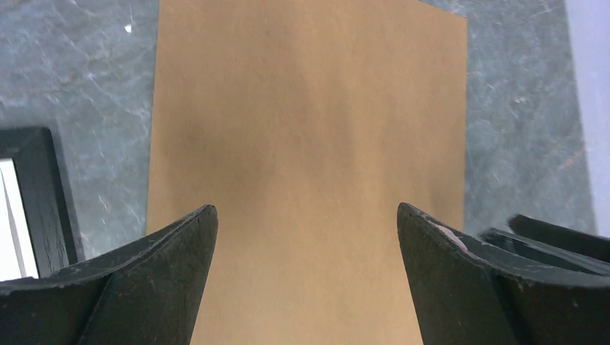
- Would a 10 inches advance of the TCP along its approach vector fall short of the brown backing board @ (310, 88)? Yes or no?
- No
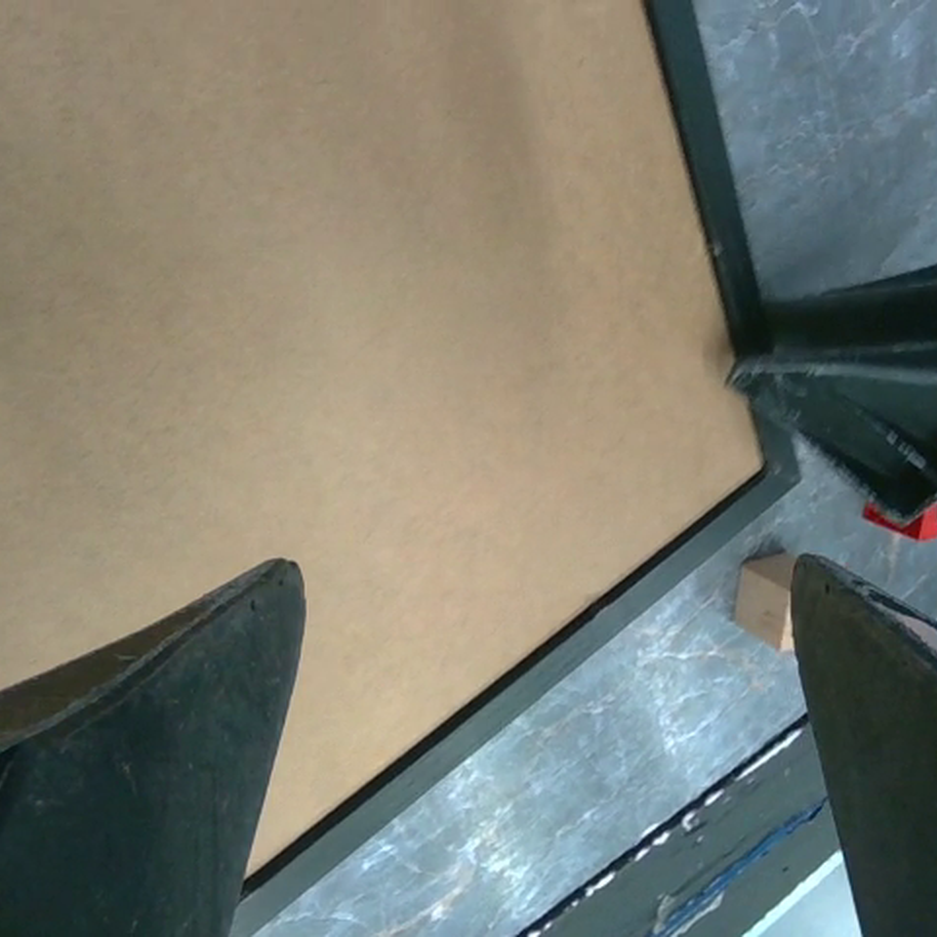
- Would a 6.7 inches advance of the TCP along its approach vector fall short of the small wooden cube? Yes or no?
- No
